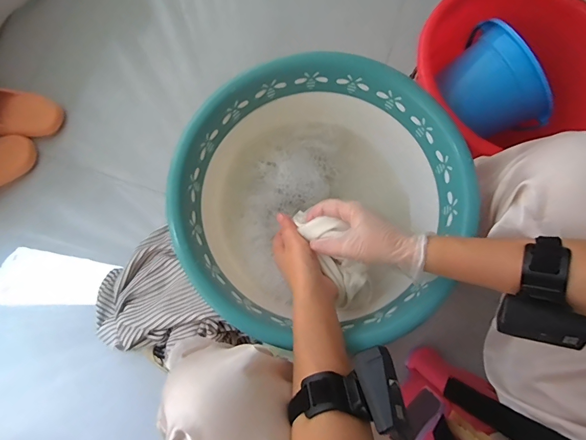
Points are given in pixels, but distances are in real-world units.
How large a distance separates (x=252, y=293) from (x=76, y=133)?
3.738 feet

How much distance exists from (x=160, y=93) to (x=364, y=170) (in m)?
1.35

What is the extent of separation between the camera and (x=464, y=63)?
2.315 ft

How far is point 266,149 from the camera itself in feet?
1.86

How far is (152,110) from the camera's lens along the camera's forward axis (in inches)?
64.79

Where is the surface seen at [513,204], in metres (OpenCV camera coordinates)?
(0.254, -0.018, 0.438)

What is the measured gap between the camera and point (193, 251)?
0.46 meters

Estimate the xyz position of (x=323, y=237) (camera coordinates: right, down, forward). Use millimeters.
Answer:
(36, 21, 448)

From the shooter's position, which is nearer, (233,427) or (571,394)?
(233,427)

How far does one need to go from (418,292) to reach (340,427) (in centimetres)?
20.2

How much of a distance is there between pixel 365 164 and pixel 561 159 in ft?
0.83

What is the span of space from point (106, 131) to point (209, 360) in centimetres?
133.5

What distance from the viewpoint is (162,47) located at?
62.99 inches

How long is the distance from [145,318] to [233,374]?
16.10 inches

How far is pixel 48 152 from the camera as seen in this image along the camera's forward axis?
3.058 ft

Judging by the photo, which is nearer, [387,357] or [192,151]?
[387,357]

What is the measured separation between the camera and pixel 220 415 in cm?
32.5

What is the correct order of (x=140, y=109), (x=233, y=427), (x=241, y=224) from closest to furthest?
(x=233, y=427) → (x=241, y=224) → (x=140, y=109)

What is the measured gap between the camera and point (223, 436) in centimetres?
32.0

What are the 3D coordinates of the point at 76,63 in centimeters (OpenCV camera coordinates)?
(-71.9, -52.1, 126.5)

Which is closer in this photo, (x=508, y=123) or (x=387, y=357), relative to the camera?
(x=387, y=357)

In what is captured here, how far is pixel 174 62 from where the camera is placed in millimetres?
1689

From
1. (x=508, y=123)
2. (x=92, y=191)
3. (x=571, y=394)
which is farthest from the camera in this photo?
(x=92, y=191)
